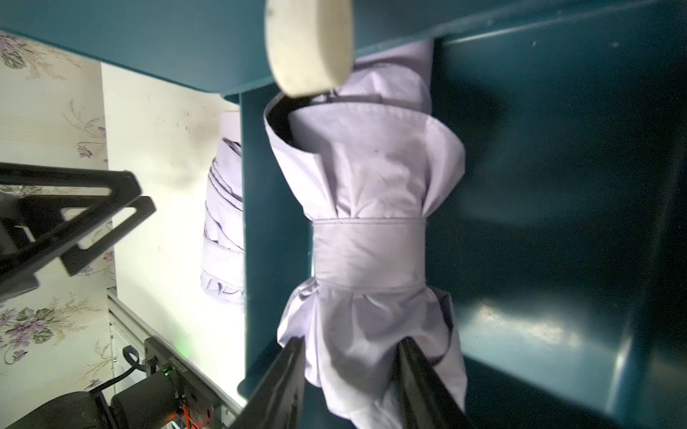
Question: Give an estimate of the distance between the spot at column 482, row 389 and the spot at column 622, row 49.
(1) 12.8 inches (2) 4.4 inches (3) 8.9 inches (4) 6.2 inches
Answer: 4

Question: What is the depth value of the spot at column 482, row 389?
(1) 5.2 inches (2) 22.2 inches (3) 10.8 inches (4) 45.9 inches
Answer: 1

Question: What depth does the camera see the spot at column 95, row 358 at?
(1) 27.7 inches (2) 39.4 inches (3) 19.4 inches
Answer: 3

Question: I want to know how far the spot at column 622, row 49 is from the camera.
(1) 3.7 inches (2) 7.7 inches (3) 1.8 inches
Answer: 1

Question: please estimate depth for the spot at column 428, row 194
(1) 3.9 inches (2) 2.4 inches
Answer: 1

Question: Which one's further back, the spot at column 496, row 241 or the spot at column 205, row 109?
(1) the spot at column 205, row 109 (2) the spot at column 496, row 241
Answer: 1

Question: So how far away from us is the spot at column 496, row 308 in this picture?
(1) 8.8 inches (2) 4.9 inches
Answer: 2

